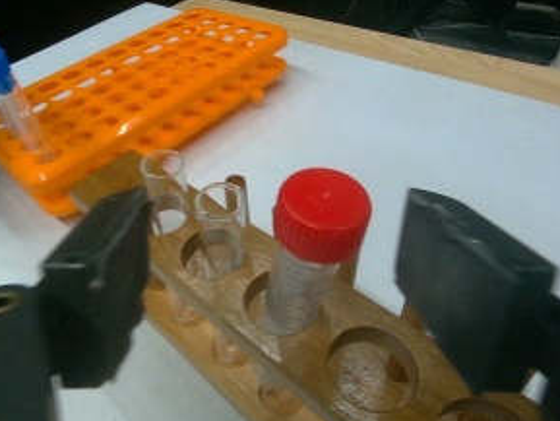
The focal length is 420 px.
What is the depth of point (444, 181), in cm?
27.2
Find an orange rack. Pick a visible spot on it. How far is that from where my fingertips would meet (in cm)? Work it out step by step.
Where the fingertips would meet: at (265, 220), depth ≈ 11.2 cm
Orange rack: at (134, 99), depth ≈ 30.3 cm
Forward = object depth − fingertip depth = 30.3 − 11.2 = 19.1 cm
Right of the fingertips ≈ -7.9 cm
Down from the fingertips ≈ -7.5 cm
Distance = √(forward² + right² + down²) = √(19.1² + (-7.9)² + (-7.5)²) = 22.0 cm
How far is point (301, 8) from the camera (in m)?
1.531
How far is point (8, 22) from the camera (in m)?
1.007
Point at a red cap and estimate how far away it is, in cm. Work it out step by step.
Position in the image: (322, 210)
Edges: (277, 201), (366, 230)
Size in pixels = √((366 − 277)² + (230 − 201)²) = 94 px
Real size ≈ 1.9 cm
Distance from the camera = focal length × real size ÷ size in pixels = 420 × 1.9 ÷ 94 = 8.5 cm
